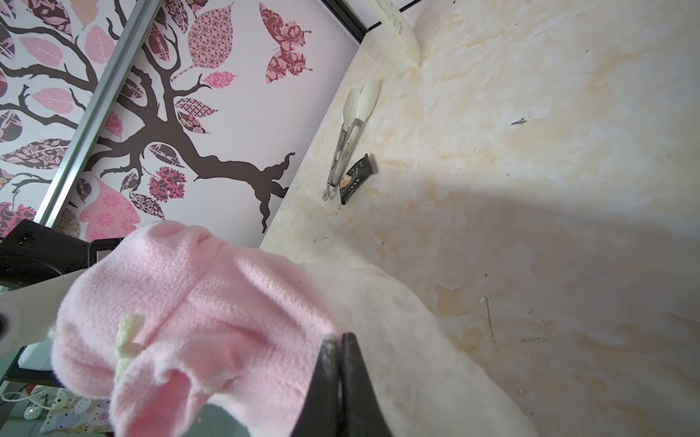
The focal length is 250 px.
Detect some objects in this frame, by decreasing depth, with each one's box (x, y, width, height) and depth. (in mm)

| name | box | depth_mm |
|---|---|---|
| metal tongs | [322, 79, 58, 122] | 504 |
| black plastic packet | [339, 154, 35, 51] | 429 |

